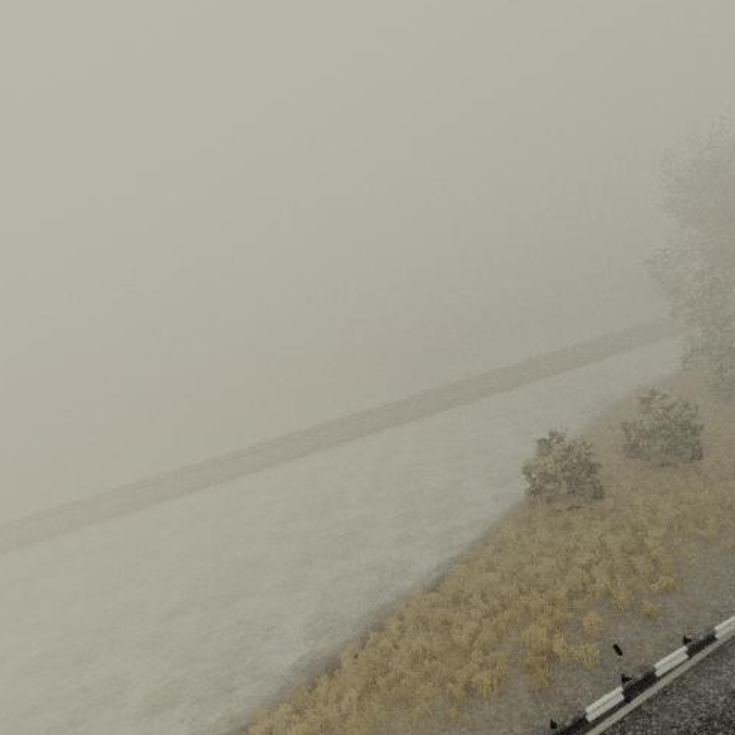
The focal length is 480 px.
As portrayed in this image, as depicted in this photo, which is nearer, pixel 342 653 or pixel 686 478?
pixel 342 653

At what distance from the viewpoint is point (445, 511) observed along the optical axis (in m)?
22.3

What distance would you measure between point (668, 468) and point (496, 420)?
14.8 m

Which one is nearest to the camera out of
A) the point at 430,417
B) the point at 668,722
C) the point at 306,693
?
the point at 668,722

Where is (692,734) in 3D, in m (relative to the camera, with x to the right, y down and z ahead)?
(6.52, 7.37, 8.88)

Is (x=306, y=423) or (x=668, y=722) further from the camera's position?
(x=306, y=423)

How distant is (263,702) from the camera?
13.7 m

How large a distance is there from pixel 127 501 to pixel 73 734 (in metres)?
20.9

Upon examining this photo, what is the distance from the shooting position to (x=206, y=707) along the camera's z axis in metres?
14.3

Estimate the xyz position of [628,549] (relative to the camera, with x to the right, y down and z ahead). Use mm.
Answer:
(8862, 6184, 15324)

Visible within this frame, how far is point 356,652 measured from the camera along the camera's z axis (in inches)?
568

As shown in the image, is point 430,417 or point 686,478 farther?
point 430,417

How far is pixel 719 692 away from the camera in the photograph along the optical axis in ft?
31.3

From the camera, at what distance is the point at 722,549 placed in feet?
46.0

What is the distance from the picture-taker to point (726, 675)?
32.3ft

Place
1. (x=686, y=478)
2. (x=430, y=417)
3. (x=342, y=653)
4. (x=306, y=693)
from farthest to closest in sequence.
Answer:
1. (x=430, y=417)
2. (x=686, y=478)
3. (x=342, y=653)
4. (x=306, y=693)

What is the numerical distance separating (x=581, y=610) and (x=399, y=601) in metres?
6.10

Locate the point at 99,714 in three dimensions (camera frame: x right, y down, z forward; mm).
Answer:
(-8263, 10867, 15557)

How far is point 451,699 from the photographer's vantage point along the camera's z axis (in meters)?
11.6

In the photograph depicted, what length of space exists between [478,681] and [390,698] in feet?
8.06
